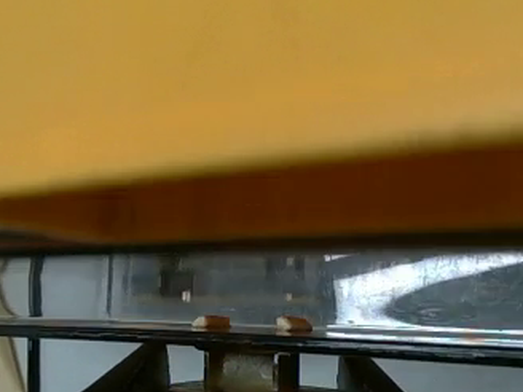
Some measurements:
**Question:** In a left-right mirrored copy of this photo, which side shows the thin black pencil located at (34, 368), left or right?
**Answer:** right

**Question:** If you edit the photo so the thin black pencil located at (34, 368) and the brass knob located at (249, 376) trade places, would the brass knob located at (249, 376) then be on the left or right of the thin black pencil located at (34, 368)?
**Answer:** left

